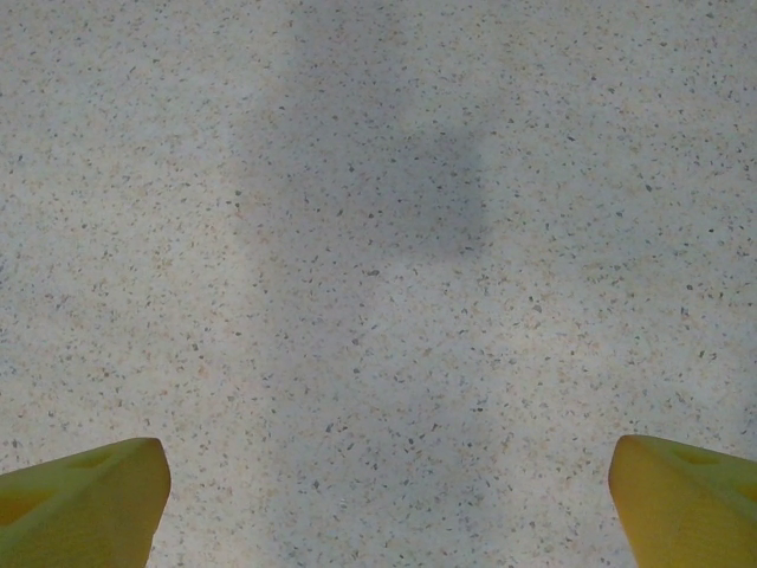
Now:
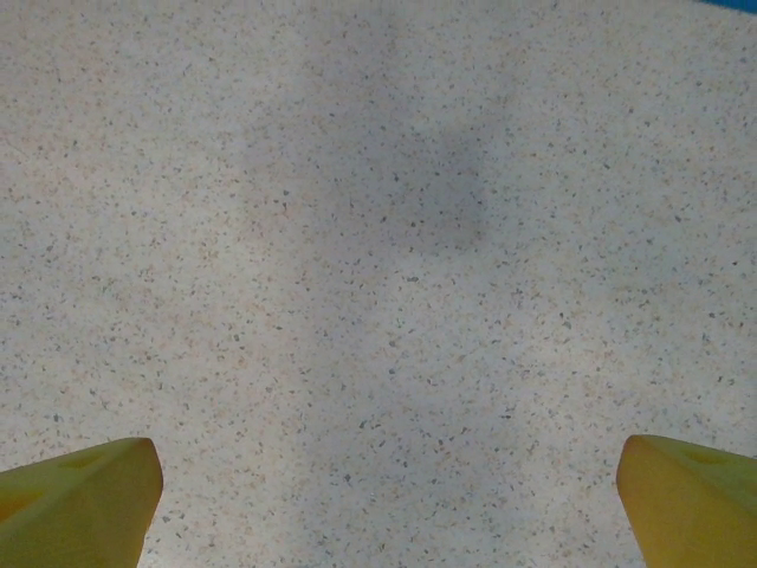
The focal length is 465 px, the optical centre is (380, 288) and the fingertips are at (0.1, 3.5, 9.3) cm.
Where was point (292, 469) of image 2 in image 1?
[259, 479]
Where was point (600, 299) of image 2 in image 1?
[571, 279]
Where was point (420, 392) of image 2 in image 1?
[387, 390]
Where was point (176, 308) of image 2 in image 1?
[132, 321]
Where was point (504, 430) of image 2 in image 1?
[476, 423]
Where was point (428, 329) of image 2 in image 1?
[392, 324]
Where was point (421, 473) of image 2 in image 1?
[392, 475]
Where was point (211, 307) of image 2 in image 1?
[167, 317]
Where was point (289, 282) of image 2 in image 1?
[246, 285]
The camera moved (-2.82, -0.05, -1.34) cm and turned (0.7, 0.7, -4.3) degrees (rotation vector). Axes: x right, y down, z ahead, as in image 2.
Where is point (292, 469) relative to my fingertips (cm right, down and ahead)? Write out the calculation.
In image 1: (259, 479)
Lens distortion: small
With the camera's turn undone = (259, 479) rotated by (-0.7, -0.7, 4.3) degrees = (238, 476)
Disparity in x = 238 - 292 = -54 px
Pixels from centre = 238 - 380 = -142 px
Depth = (focal length · move right - pixels from centre · move ahead) / disparity = (465 · (-2.82) - (-142) · (-1.34)) / (-54) = (-1311.3 - 190.28) / (-54) = -1501.58 / (-54) = 27.8 cm
Right of the camera = (x - centre x) · depth / focal length = (292 - 380) · 27.8 / 465 = -5.3 cm
Down from the camera = (y - centre y) · depth / focal length = (469 - 288) · 27.8 / 465 = 10.8 cm
From the fingertips = (right, down, depth) - fingertips = (-5.3, 10.8, 27.8) - (0.1, 3.5, 9.3) = (-5.4, 7.3, 18.5) cm
Between the fingers? no
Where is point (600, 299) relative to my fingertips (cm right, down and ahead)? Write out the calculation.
In image 1: (571, 279)
Lens distortion: small
With the camera's turn undone = (571, 279) rotated by (-0.7, -0.7, 4.3) degrees = (564, 299)
Disparity in x = 564 - 600 = -36 px
Pixels from centre = 564 - 380 = 184 px
Depth = (focal length · move right - pixels from centre · move ahead) / disparity = (465 · (-2.82) - 184 · (-1.34)) / (-36) = (-1311.3 - (-246.56)) / (-36) = -1064.74 / (-36) = 29.6 cm
Right of the camera = (x - centre x) · depth / focal length = (600 - 380) · 29.6 / 465 = 14.0 cm
Down from the camera = (y - centre y) · depth / focal length = (299 - 288) · 29.6 / 465 = 0.7 cm
From the fingertips = (right, down, depth) - fingertips = (14.0, 0.7, 29.6) - (0.1, 3.5, 9.3) = (13.9, -2.8, 20.3) cm
Between the fingers? no
